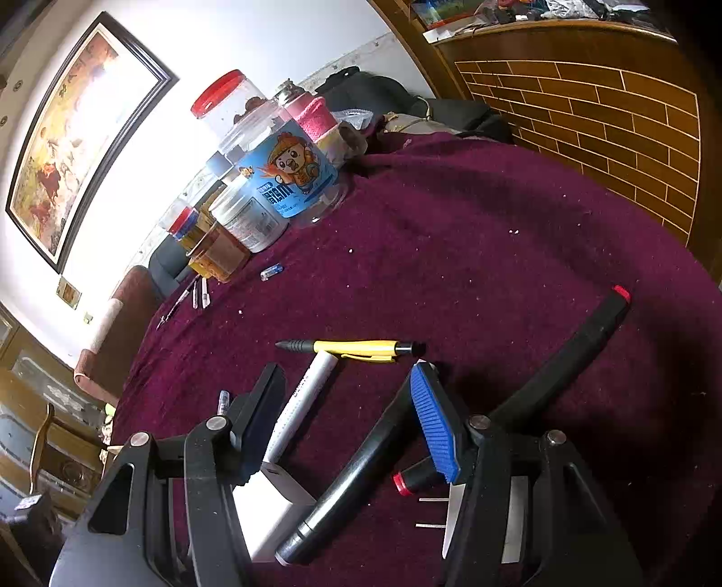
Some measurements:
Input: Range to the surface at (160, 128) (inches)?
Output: 44 inches
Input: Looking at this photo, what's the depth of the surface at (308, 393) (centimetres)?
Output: 17 centimetres
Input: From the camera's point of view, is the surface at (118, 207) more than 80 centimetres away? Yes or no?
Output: yes
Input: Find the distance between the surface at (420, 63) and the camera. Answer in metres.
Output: 0.98 metres
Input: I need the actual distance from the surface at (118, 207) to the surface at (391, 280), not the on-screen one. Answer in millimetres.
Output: 1991 millimetres
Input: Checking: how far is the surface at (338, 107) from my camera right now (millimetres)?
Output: 1129 millimetres
